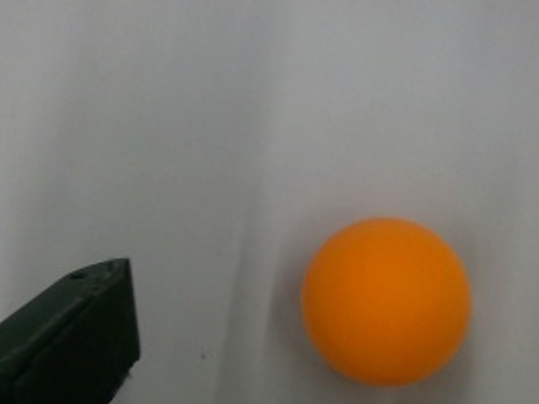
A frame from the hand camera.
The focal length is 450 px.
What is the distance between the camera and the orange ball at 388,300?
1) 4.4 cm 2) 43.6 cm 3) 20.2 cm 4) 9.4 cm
4) 9.4 cm

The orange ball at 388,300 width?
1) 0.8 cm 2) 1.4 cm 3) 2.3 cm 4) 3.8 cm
4) 3.8 cm

